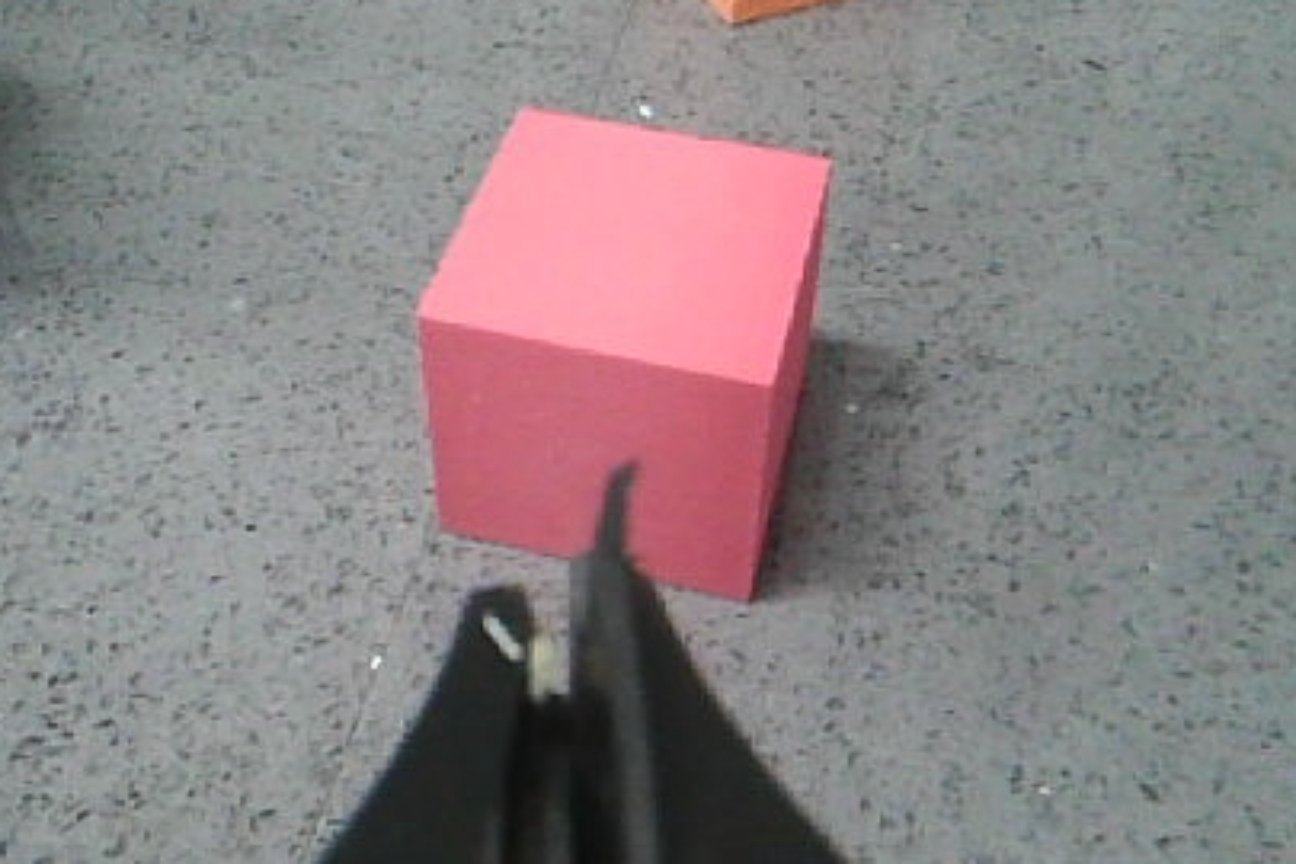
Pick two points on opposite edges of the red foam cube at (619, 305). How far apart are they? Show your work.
Actual size ≈ 8.1 cm
Edges: (564, 555), (658, 134)
Apparent size = √((658 − 564)² + (555 − 134)²) = 431 px
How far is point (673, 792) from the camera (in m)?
0.08
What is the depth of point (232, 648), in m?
0.29
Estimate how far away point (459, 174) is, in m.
0.39
